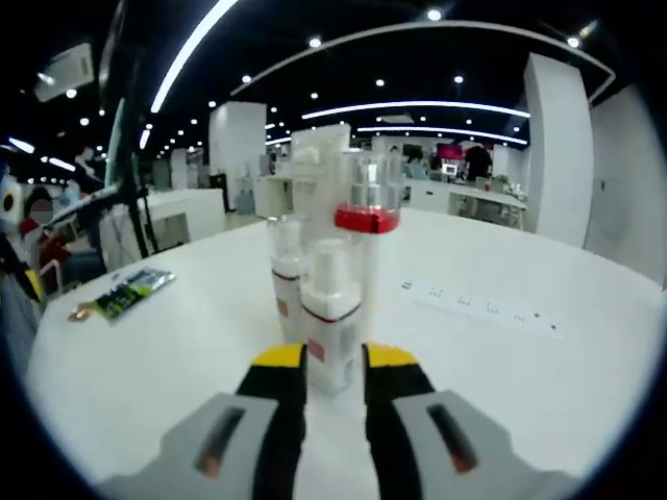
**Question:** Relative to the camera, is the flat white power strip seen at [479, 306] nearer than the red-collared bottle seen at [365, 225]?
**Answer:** no

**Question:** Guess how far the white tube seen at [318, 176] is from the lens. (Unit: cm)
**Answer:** around 14.2 centimetres

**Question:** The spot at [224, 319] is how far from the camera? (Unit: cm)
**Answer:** around 22.2 centimetres

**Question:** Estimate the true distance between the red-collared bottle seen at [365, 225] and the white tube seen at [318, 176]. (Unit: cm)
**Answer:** around 4.9 centimetres

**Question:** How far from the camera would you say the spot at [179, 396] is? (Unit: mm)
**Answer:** around 115 millimetres

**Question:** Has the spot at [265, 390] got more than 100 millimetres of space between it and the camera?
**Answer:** no

